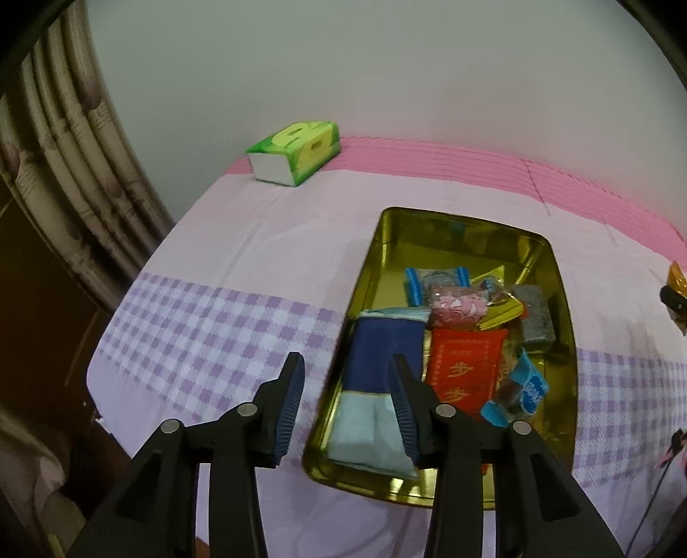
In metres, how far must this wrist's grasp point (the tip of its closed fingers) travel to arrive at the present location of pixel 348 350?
0.05

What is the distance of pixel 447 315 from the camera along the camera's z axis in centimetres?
19.5

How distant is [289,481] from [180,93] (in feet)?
2.61

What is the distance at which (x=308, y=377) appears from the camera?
206 millimetres

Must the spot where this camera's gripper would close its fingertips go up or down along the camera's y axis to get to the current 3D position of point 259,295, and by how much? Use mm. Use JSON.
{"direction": "up", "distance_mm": 30}

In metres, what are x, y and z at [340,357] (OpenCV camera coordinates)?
(-0.003, 0.045, 0.174)

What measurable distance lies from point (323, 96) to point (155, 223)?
78.0 centimetres

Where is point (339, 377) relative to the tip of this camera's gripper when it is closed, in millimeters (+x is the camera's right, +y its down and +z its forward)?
(-3, 23, 40)

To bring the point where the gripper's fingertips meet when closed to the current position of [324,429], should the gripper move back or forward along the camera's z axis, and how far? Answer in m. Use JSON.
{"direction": "forward", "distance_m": 0.020}

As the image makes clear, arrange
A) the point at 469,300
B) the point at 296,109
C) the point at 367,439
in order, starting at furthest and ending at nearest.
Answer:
the point at 296,109
the point at 469,300
the point at 367,439

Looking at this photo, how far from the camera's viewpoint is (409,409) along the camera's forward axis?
0.08 meters

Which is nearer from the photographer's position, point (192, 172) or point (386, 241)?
point (386, 241)

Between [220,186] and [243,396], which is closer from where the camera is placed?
[243,396]

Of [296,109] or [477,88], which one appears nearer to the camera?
[477,88]

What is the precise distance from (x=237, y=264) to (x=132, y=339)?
6.77 inches

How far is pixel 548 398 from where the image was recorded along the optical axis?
158 millimetres

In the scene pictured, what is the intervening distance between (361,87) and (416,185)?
0.790ft

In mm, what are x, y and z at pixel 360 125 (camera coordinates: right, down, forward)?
(32, -329, 453)

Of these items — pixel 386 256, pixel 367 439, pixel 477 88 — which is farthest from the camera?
pixel 477 88

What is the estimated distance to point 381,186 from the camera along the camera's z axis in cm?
35.5

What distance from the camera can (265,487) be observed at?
0.499 feet

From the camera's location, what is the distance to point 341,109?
1.424 ft

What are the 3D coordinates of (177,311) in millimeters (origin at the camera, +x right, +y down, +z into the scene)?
(-193, 25, 262)

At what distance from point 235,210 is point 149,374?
0.856 feet

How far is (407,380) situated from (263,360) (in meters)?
0.15

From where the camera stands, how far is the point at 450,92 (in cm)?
34.6

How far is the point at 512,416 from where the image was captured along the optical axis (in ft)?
0.43
